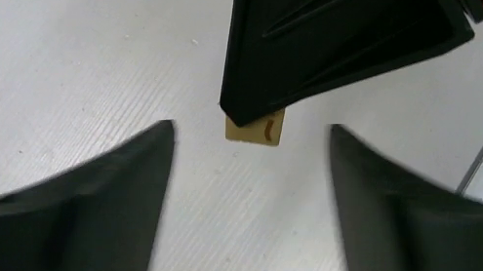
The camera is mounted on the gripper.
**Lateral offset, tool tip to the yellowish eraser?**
Approximately 0.6 cm to the right.

